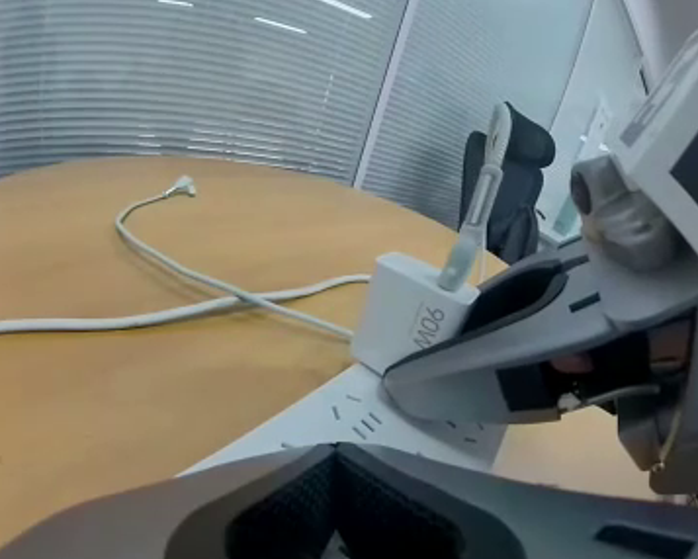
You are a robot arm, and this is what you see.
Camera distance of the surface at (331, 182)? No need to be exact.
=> 812 mm
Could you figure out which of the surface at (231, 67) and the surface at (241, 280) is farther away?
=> the surface at (231, 67)
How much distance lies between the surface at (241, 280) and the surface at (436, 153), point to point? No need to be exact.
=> 1033 mm
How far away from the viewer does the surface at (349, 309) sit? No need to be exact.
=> 249 mm
